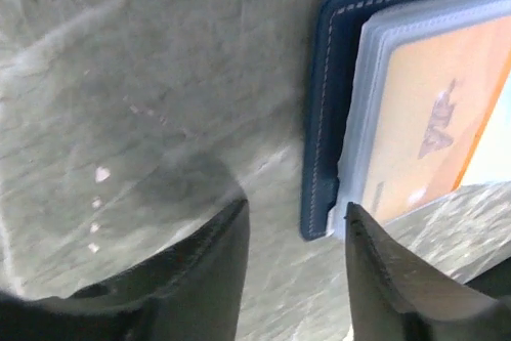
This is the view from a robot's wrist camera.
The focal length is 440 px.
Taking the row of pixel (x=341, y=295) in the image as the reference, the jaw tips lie above it.
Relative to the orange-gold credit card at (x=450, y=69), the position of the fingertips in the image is lower.
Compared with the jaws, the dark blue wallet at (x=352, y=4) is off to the right.
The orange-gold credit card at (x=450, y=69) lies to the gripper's right.
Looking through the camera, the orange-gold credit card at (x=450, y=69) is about 131mm away.
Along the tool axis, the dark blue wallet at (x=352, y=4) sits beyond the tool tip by 18mm.
